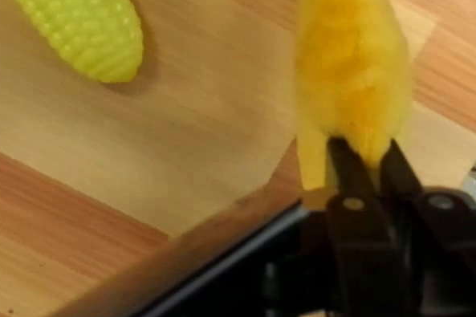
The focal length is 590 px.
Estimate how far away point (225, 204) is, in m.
0.23
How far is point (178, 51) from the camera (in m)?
0.21
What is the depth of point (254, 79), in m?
0.21
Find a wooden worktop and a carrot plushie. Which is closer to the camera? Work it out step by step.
Wooden worktop: at (215, 122), depth ≈ 21.8 cm
Carrot plushie: at (350, 34), depth ≈ 16.4 cm
Compare the depths: 16.4 < 21.8
Answer: carrot plushie
